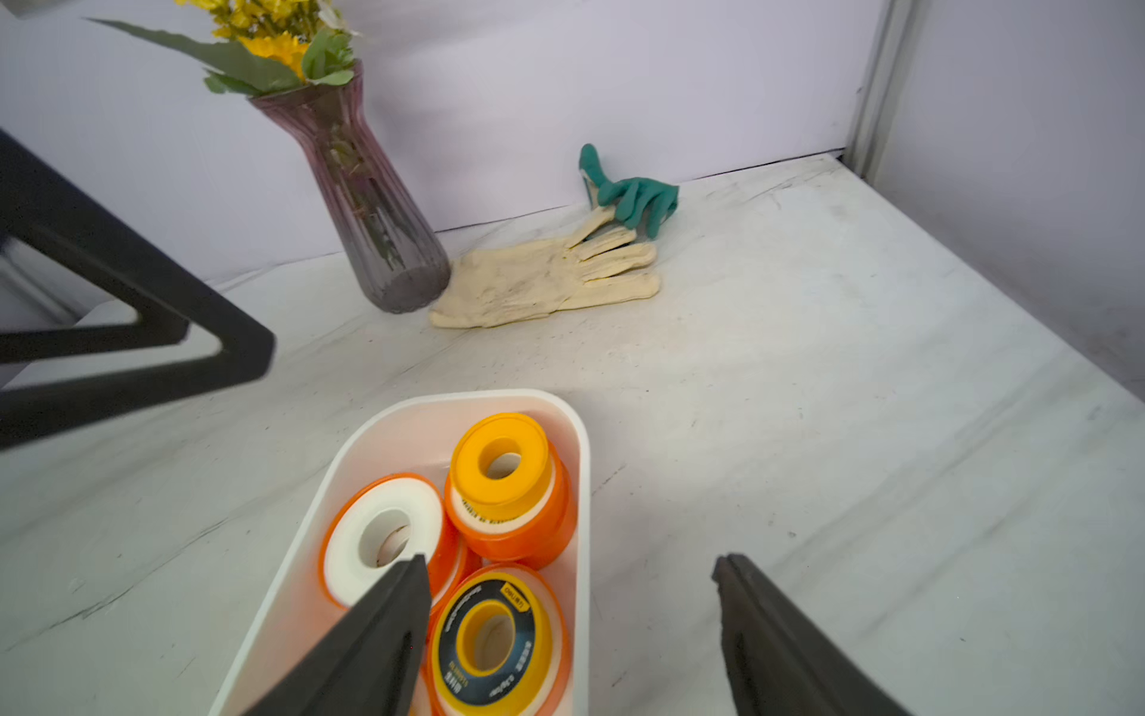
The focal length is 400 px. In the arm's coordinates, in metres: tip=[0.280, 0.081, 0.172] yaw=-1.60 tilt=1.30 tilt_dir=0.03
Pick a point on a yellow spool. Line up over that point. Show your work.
Yellow spool: pixel (507, 434)
Spot straight below the gripper: (628, 707)
Error right in the picture ~ -0.055 m
Error up in the picture ~ 0.110 m
Picture right, in the arm's axes = (cos(yaw), sin(yaw)) = (cos(-1.60), sin(-1.60)) = (-0.029, -1.000)
Picture up, in the arm's axes = (-sin(yaw), cos(yaw)) = (1.000, -0.029)
Move = error right * picture right + error up * picture up = -0.055 * (-0.029, -1.000) + 0.110 * (1.000, -0.029) = (0.112, 0.052) m
Target = tip + move = (0.280, 0.081) + (0.112, 0.052) = (0.392, 0.133) m
Length of the move = sqrt(0.112**2 + 0.052**2) = 0.123 m
Lined up before the move (within 0.02 m)? 0.123 >= 0.02, so no
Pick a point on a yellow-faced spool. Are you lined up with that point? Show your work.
Yellow-faced spool: pixel (498, 642)
Spot straight below the gripper: (628, 707)
Error right in the picture ~ -0.059 m
Error up in the picture ~ 0.019 m
Picture right, in the arm's axes = (cos(yaw), sin(yaw)) = (cos(-1.60), sin(-1.60)) = (-0.029, -1.000)
Picture up, in the arm's axes = (-sin(yaw), cos(yaw)) = (1.000, -0.029)
Move = error right * picture right + error up * picture up = -0.059 * (-0.029, -1.000) + 0.019 * (1.000, -0.029) = (0.021, 0.058) m
Target = tip + move = (0.280, 0.081) + (0.021, 0.058) = (0.301, 0.139) m
Length of the move = sqrt(0.021**2 + 0.058**2) = 0.062 m
Lined up (within 0.02 m)? 0.062 >= 0.02, so no
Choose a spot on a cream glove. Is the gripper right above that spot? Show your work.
Cream glove: pixel (522, 281)
Spot straight below the gripper: (628, 707)
Error right in the picture ~ -0.081 m
Error up in the picture ~ 0.346 m
Picture right, in the arm's axes = (cos(yaw), sin(yaw)) = (cos(-1.60), sin(-1.60)) = (-0.029, -1.000)
Picture up, in the arm's axes = (-sin(yaw), cos(yaw)) = (1.000, -0.029)
Move = error right * picture right + error up * picture up = -0.081 * (-0.029, -1.000) + 0.346 * (1.000, -0.029) = (0.348, 0.071) m
Target = tip + move = (0.280, 0.081) + (0.348, 0.071) = (0.628, 0.152) m
Length of the move = sqrt(0.348**2 + 0.071**2) = 0.355 m
Lined up (within 0.02 m)? 0.355 >= 0.02, so no
